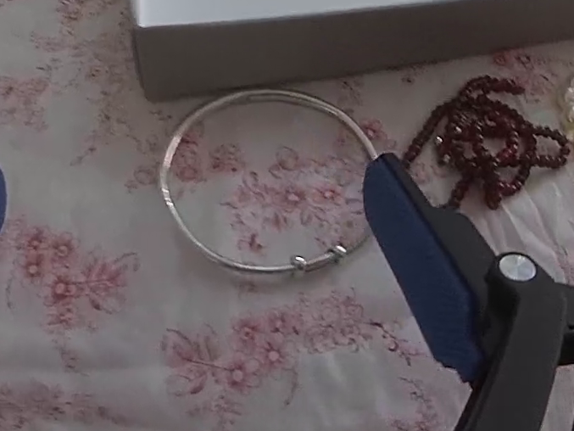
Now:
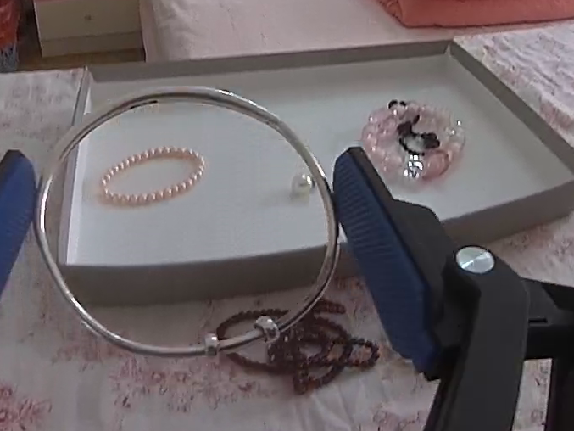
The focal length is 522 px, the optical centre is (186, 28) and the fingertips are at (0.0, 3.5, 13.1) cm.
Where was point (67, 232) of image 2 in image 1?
out of view
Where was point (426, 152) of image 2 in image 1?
out of view
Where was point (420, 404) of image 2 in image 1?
out of view
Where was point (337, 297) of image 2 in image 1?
[501, 74]
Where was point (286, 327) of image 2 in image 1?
[455, 113]
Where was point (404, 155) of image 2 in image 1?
out of view
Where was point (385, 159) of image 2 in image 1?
out of view
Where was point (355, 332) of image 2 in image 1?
[534, 119]
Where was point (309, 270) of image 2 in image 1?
[456, 26]
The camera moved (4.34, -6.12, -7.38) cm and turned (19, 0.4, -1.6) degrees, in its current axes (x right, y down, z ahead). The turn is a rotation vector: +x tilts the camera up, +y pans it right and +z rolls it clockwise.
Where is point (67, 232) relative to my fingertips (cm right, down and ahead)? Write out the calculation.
In image 1: out of view, so can't triangulate
Depth by eye ≈ 26.0 cm
Right of the camera ≈ -6.4 cm
Down from the camera ≈ 11.0 cm
Offset = (right, down, depth) − fingertips = (-6.4, 11.0, 26.0) − (0.0, 3.5, 13.1) = (-6.4, 7.5, 12.9) cm
Between the fingers? no
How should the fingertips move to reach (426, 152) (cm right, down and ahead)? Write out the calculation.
In image 1: out of view, so can't triangulate
Depth by eye ≈ 32.9 cm
Right of the camera ≈ 16.8 cm
Down from the camera ≈ 8.6 cm
Offset = (right, down, depth) − fingertips = (16.8, 8.6, 32.9) − (0.0, 3.5, 13.1) = (16.8, 5.1, 19.8) cm
Between the fingers? no
